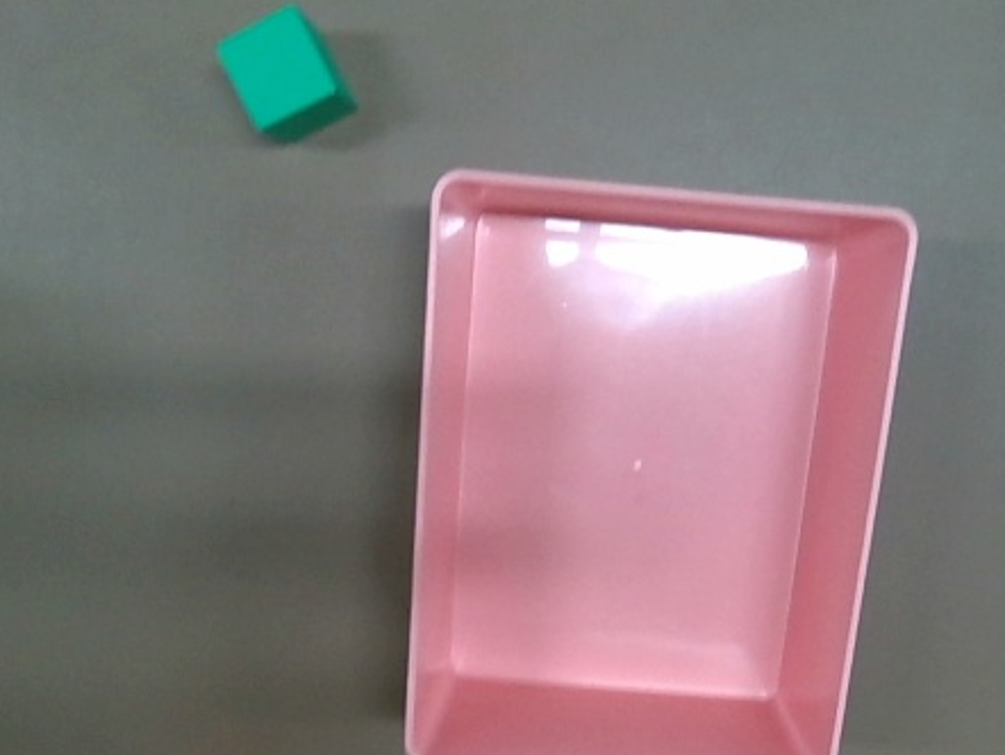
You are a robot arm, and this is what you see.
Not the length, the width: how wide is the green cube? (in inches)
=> 2.2 inches
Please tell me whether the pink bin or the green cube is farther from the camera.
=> The pink bin
